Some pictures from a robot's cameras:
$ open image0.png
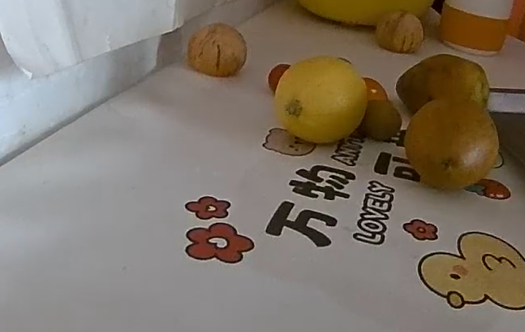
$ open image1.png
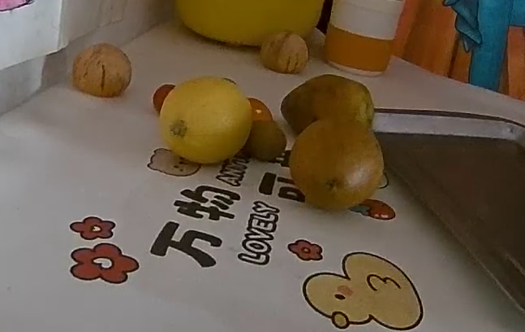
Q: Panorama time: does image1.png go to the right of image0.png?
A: yes
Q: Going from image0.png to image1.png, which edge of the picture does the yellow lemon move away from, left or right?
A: right
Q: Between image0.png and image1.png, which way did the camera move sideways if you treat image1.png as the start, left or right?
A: left
